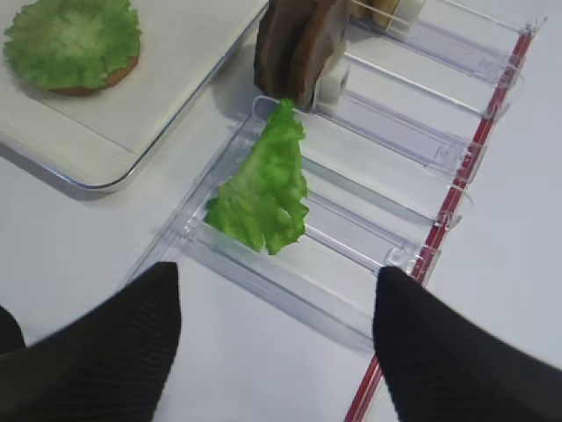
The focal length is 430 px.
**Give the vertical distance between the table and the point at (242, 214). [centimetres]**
3.8 cm.

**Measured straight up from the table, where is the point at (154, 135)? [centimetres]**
0.0 cm.

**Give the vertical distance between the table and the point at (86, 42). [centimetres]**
2.1 cm.

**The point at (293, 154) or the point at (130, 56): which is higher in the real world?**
The point at (293, 154).

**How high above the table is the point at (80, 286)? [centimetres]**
0.0 cm.

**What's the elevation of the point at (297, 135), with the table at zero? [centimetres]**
9.8 cm.

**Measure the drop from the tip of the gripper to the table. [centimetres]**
18.8 cm.

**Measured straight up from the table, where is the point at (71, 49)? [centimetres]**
2.1 cm.

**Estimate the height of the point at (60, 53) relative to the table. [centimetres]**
2.1 cm.

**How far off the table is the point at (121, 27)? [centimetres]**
2.1 cm.

